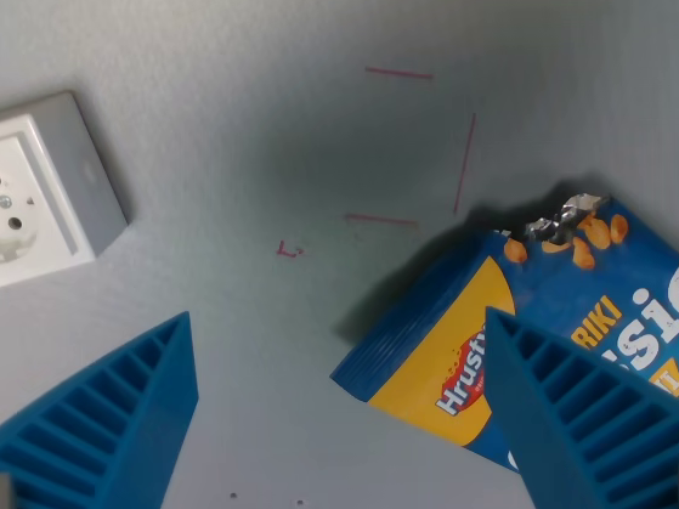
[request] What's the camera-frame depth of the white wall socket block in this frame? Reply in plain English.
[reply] It's 0.259 m away.
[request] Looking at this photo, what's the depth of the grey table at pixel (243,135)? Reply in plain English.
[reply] Roughly 0.286 m.
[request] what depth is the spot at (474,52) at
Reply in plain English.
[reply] It's 0.276 m away.
